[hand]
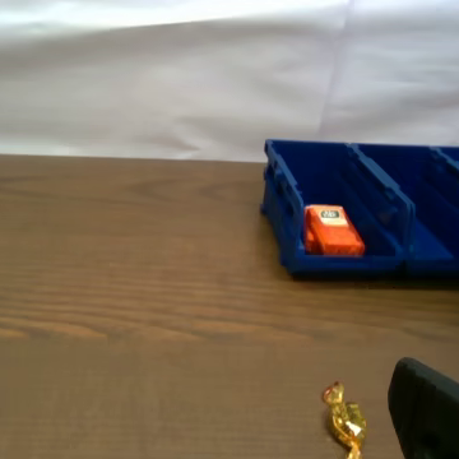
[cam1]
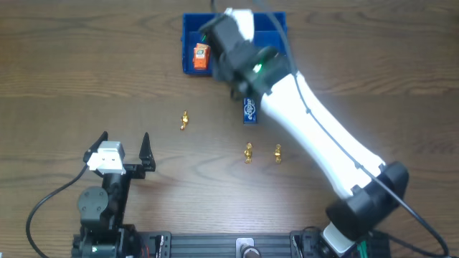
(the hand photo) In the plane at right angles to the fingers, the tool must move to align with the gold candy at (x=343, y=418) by 9 cm to the right and 14 cm down.
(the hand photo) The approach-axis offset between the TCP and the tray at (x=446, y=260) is 26 cm.
